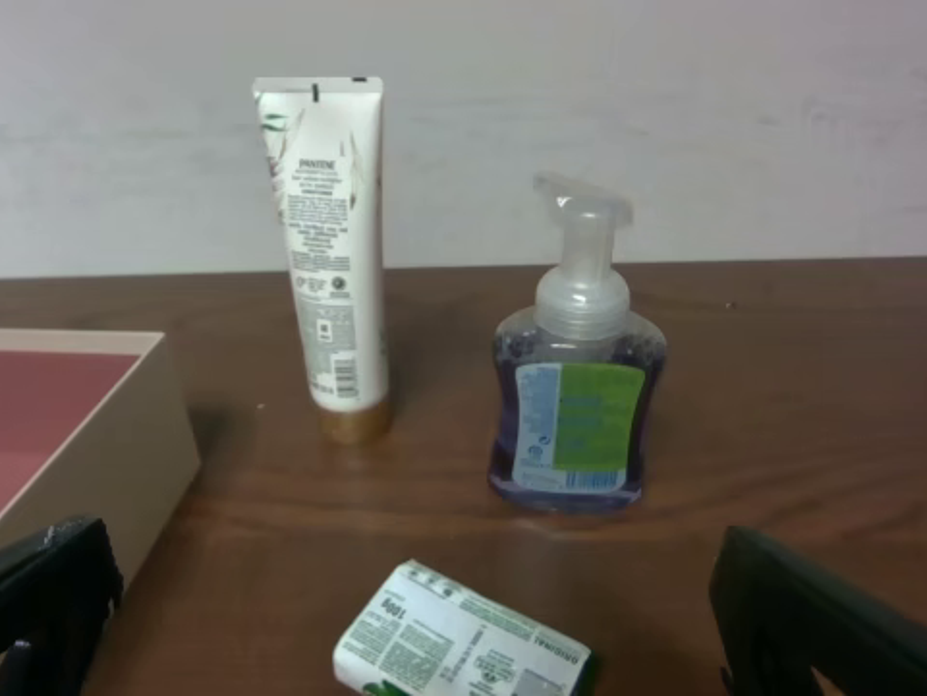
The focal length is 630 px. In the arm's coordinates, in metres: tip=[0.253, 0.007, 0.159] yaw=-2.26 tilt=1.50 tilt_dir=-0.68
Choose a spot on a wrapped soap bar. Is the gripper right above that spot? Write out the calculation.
Wrapped soap bar: pixel (466, 638)
Where the gripper would land: below the picture
Error right in the picture ≈ 0.009 m
Error up in the picture ≈ 0.089 m
Picture right, in the arm's axes = (cos(yaw), sin(yaw)) = (cos(-2.26), sin(-2.26)) = (-0.636, -0.772)
Picture up, in the arm's axes = (-sin(yaw), cos(yaw)) = (0.772, -0.636)
Move = error right × picture right + error up × picture up = 0.009 × (-0.636, -0.772) + 0.089 × (0.772, -0.636) = (0.063, -0.064) m
Goal = tip + move = (0.253, 0.007) + (0.063, -0.064) = (0.316, -0.057) m
Length of the move = √(0.063² + (-0.064)²) = 0.090 m
Lined up (within 0.02 m)? 0.090 ≥ 0.02, so no
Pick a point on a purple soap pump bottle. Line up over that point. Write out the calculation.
Purple soap pump bottle: pixel (568, 395)
Where the gripper would land: below the picture
Error right in the picture ≈ 0.066 m
Error up in the picture ≈ 0.176 m
Picture right, in the arm's axes = (cos(yaw), sin(yaw)) = (cos(-2.26), sin(-2.26)) = (-0.636, -0.772)
Picture up, in the arm's axes = (-sin(yaw), cos(yaw)) = (0.772, -0.636)
Move = error right × picture right + error up × picture up = 0.066 × (-0.636, -0.772) + 0.176 × (0.772, -0.636) = (0.094, -0.163) m
Goal = tip + move = (0.253, 0.007) + (0.094, -0.163) = (0.347, -0.156) m
Length of the move = √(0.094² + (-0.163)²) = 0.188 m
Lined up already (within 0.02 m)? 0.188 ≥ 0.02, so no
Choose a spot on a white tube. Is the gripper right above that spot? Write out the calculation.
White tube: pixel (327, 240)
Where the gripper would land: below the picture
Error right in the picture ≈ -0.045 m
Error up in the picture ≈ 0.250 m
Picture right, in the arm's axes = (cos(yaw), sin(yaw)) = (cos(-2.26), sin(-2.26)) = (-0.636, -0.772)
Picture up, in the arm's axes = (-sin(yaw), cos(yaw)) = (0.772, -0.636)
Move = error right × picture right + error up × picture up = -0.045 × (-0.636, -0.772) + 0.250 × (0.772, -0.636) = (0.222, -0.124) m
Goal = tip + move = (0.253, 0.007) + (0.222, -0.124) = (0.475, -0.117) m
Length of the move = √(0.222² + (-0.124)²) = 0.254 m
Lined up (within 0.02 m)? 0.254 ≥ 0.02, so no
